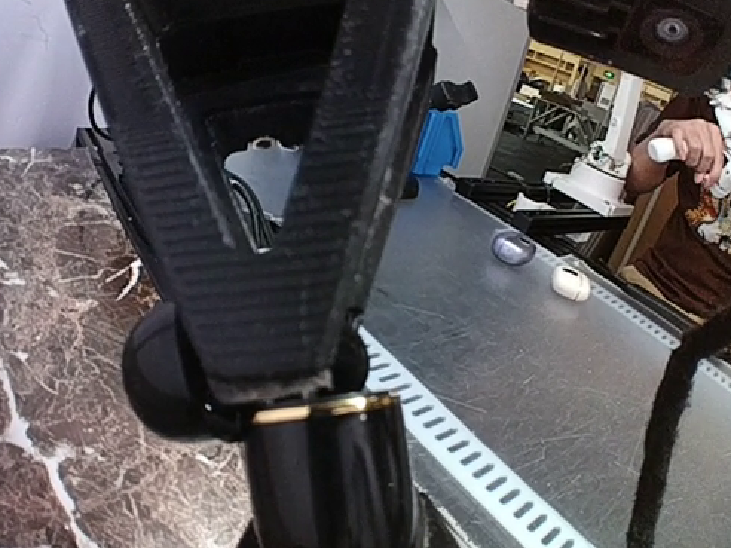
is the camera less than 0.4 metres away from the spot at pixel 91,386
Yes
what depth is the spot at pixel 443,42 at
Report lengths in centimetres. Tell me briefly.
From where the picture was taken, the spot at pixel 443,42 is about 112.1 centimetres away.
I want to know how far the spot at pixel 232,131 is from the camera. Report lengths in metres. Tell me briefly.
Looking through the camera, the spot at pixel 232,131 is about 0.094 metres away.
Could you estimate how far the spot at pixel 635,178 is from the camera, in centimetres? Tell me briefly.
The camera sees the spot at pixel 635,178 at a depth of 85.6 centimetres.
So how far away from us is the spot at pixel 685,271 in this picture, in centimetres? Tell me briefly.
The camera sees the spot at pixel 685,271 at a depth of 75.3 centimetres.
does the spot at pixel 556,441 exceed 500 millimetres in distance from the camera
No
